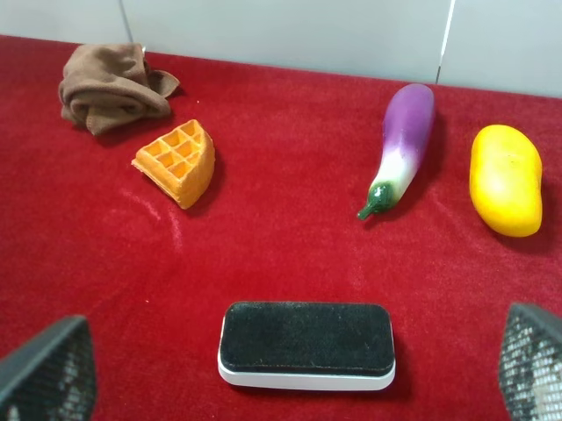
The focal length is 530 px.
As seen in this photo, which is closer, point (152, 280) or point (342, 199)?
point (152, 280)

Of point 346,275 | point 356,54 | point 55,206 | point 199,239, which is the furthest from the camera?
point 356,54

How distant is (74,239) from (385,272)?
0.287 metres

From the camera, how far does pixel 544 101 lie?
2.041 ft

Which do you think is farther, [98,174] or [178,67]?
[178,67]

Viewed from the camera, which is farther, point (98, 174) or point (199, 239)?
point (98, 174)

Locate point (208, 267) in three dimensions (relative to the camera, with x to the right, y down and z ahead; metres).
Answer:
(-0.066, 0.051, 0.474)

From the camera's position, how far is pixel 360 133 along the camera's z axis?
0.593m

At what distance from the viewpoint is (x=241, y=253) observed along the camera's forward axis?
484mm

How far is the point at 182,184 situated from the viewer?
50.1cm

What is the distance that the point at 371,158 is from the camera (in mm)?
565

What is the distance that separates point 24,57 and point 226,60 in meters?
0.269

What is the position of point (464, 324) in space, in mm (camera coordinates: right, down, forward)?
(144, 91, 429)

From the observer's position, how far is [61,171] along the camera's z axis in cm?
56.7

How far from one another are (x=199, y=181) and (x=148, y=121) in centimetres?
14.2

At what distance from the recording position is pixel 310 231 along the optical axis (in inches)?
19.62

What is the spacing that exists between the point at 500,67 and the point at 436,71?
74mm

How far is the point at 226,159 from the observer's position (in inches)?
22.49

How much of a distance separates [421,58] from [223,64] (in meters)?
0.250

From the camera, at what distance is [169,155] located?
1.745 ft

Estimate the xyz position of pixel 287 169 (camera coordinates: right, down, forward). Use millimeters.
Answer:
(5, -43, 558)

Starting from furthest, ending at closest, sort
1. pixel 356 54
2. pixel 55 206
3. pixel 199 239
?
1. pixel 356 54
2. pixel 55 206
3. pixel 199 239

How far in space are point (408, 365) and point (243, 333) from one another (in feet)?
0.419
